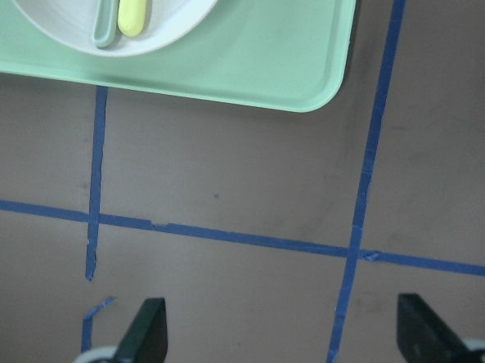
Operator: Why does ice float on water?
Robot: Ice floats because it is less dense than liquid water.
Operator: For the next grasp on the point at (x=136, y=4), shift left or shift right?
Robot: left
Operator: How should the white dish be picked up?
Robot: Grip it gently by the rim and keep it level so the items on it don't slide off.
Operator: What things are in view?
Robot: Green tray, white dish, yellow item, grey-green item, blue tape, grey table, dark gripper fingers.
Operator: In the hand cam, gripper up or down to aim squarely at the point at (x=136, y=4)?
Robot: up
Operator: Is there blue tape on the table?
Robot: Yes, several strips.
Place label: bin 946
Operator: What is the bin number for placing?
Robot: The bin number is 946.
